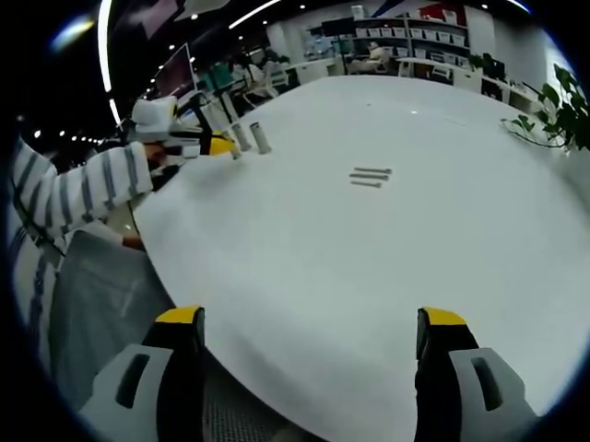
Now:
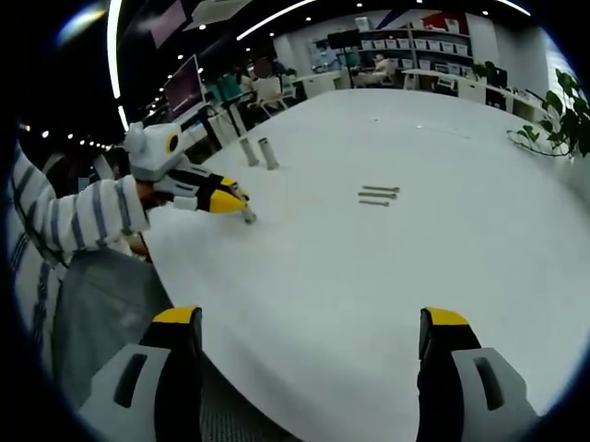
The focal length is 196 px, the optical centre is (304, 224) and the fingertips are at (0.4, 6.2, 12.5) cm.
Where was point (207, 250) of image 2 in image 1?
[200, 234]
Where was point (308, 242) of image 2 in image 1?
[300, 224]
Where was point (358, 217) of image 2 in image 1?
[350, 200]
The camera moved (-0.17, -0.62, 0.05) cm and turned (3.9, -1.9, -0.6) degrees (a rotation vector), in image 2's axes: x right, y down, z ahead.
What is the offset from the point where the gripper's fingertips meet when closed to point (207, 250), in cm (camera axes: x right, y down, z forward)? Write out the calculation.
Same point in image 1: (200, 234)
Lens distortion: small
Without the rotation = (200, 234) rotated by (-3.9, 1.9, 0.6) degrees = (207, 246)
Parallax in y = 246 - 250 = -4 px, too small to triangulate
Estimated depth ~ 26.1 cm
Right of the camera ~ -14.2 cm
Down from the camera ~ 3.9 cm
Offset = (right, down, depth) - fingertips = (-14.2, 3.9, 26.1) - (0.4, 6.2, 12.5) = (-14.6, -2.3, 13.6) cm
Between the fingers? no
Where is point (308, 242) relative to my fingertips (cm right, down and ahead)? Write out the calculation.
Same point in image 1: (300, 224)
Lens distortion: small
Without the rotation = (300, 224) rotated by (-3.9, 1.9, 0.6) degrees = (306, 237)
Parallax in y = 237 - 242 = -5 px, too small to triangulate
Estimated depth ~ 22.3 cm
Right of the camera = (x - centre x) * depth / focal length = (308 - 304) * 22.3 / 196 = 0.5 cm
Down from the camera = (y - centre y) * depth / focal length = (242 - 224) * 22.3 / 196 = 2.0 cm
Offset = (right, down, depth) - fingertips = (0.5, 2.0, 22.3) - (0.4, 6.2, 12.5) = (0.1, -4.2, 9.8) cm
Between the fingers? no
